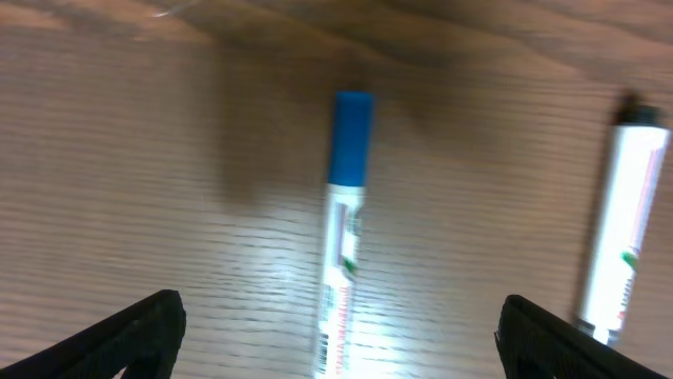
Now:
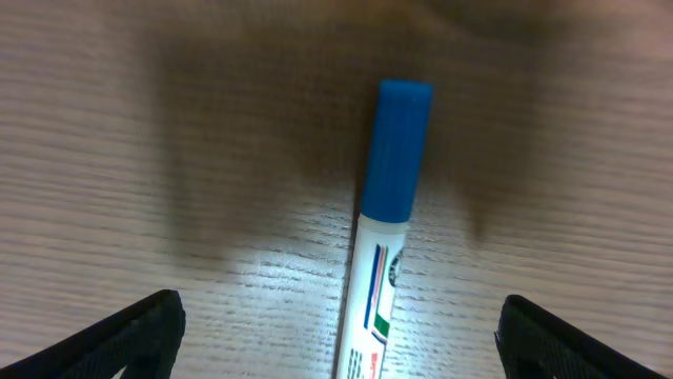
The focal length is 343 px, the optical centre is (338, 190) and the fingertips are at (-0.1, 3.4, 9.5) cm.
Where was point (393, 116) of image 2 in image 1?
[347, 114]
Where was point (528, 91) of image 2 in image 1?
[440, 97]
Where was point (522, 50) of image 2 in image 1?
[434, 71]
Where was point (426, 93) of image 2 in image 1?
[368, 99]
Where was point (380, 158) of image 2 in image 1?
[340, 142]
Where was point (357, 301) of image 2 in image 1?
[329, 248]
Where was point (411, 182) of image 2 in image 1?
[362, 158]
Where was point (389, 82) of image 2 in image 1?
[343, 93]
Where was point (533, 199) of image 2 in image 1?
[453, 163]
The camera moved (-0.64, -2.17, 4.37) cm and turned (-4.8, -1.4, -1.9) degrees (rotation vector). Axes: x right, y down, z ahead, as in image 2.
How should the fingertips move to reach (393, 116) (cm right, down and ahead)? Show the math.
In image 1: (347, 114)
Lens distortion: small
With the camera's turn undone = (347, 114) rotated by (4.8, 1.4, 1.9) degrees = (359, 84)
Parallax in x = 359 − 393 = -34 px
Pixels from centre = 359 − 338 = 21 px
Depth = (focal length × move right − pixels from centre × move ahead) / parallax = (343 × (-0.64) − 21 × 4.37) / (-34) = (-219.52 − 91.77) / (-34) = -311.29 / (-34) = 9.2 cm
Right of the camera = (x − centre x) × depth / focal length = (393 − 338) × 9.2 / 343 = 1.5 cm
Down from the camera = (y − centre y) × depth / focal length = (116 − 190) × 9.2 / 343 = -2.0 cm
From the fingertips = (right, down, depth) − fingertips = (1.5, -2.0, 9.2) − (-0.1, 3.4, 9.5) = (1.6, -5.4, -0.3) cm
Would closing now pinch that exact spot? no
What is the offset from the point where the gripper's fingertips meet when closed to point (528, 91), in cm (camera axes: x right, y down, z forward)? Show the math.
In image 1: (440, 97)
Lens distortion: small
With the camera's turn undone = (440, 97) rotated by (4.8, 1.4, 1.9) degrees = (456, 68)
Parallax in x = 456 − 528 = -72 px
Pixels from centre = 456 − 338 = 118 px
Depth = (focal length × move right − pixels from centre × move ahead) / parallax = (343 × (-0.64) − 118 × 4.37) / (-72) = (-219.52 − 515.66) / (-72) = -735.18 / (-72) = 10.2 cm
Right of the camera = (x − centre x) × depth / focal length = (528 − 338) × 10.2 / 343 = 5.7 cm
Down from the camera = (y − centre y) × depth / focal length = (91 − 190) × 10.2 / 343 = -2.9 cm
From the fingertips = (right, down, depth) − fingertips = (5.7, -2.9, 10.2) − (-0.1, 3.4, 9.5) = (5.8, -6.3, 0.7) cm
Would closing now pinch that exact spot? no
